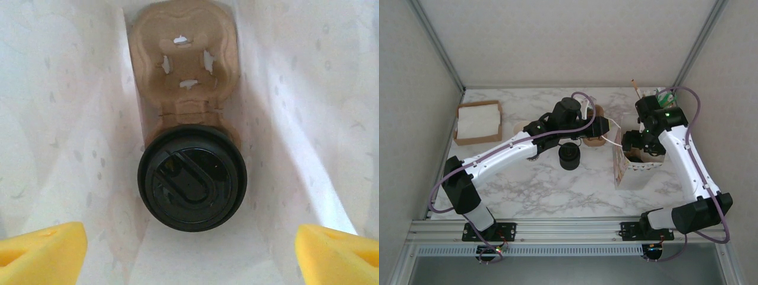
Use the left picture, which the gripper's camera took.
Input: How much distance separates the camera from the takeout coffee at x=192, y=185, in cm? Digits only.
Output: 17.5
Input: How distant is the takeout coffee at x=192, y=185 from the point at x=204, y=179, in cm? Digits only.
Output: 1.0
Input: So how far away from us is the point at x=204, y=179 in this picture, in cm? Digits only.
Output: 17.4
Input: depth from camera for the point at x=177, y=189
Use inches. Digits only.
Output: 6.9
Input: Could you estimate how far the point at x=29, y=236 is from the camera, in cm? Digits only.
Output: 7.6
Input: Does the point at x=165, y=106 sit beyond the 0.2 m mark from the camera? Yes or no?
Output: yes
